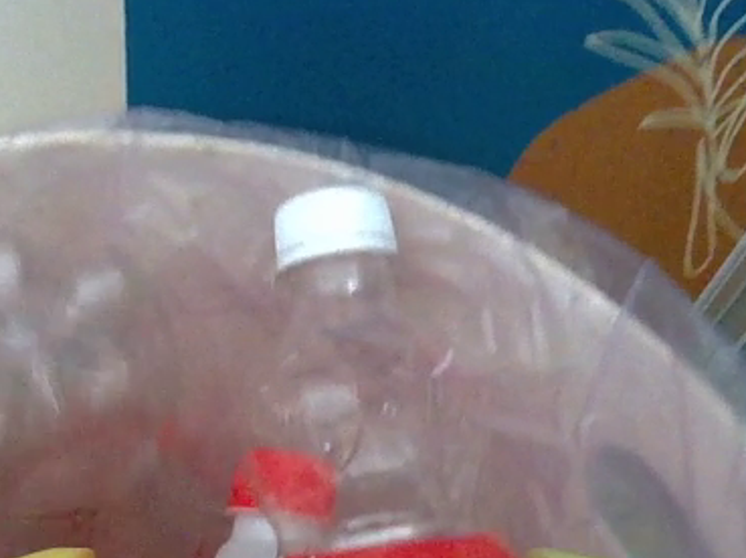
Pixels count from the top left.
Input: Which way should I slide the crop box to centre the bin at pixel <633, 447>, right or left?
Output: right
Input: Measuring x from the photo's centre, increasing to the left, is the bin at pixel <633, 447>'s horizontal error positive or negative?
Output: negative
